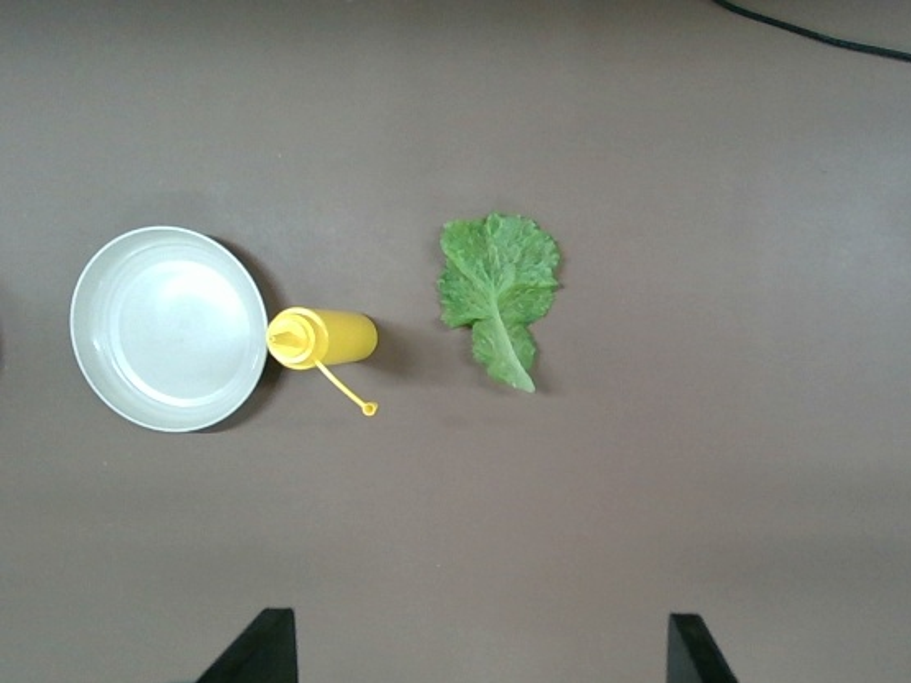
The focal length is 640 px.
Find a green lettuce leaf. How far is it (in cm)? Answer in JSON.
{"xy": [498, 283], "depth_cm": 59.3}
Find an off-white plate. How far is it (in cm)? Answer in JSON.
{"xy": [169, 312], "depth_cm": 62.8}
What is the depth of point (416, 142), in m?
0.60
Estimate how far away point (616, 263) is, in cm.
60.5
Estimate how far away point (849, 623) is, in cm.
62.8
